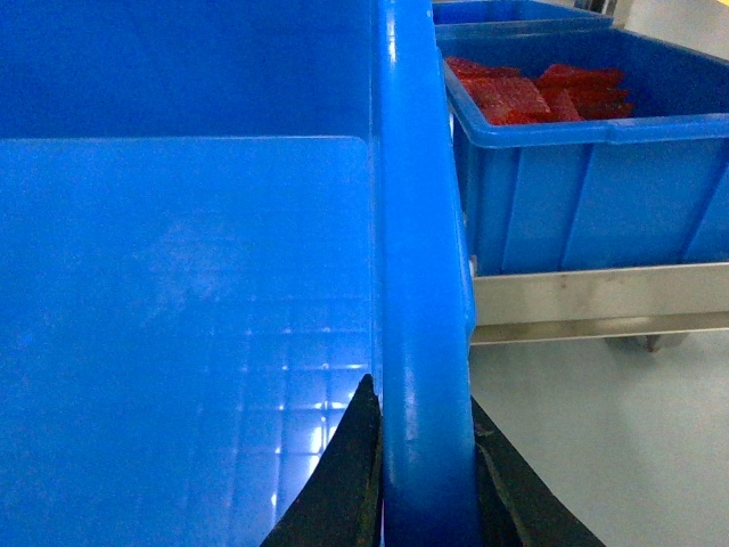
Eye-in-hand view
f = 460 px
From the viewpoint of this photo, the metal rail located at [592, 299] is 52 cm away.
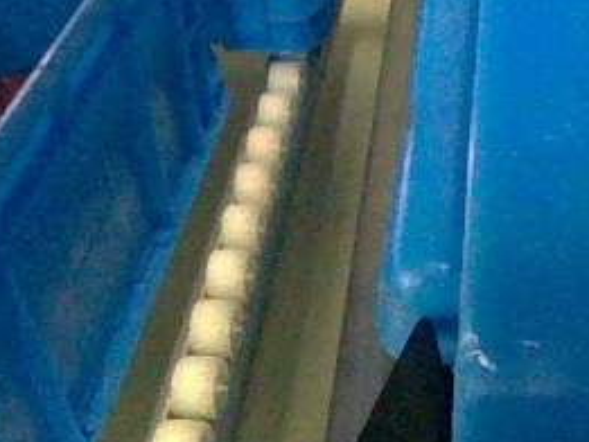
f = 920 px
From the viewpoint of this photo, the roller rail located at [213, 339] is 48 cm away.
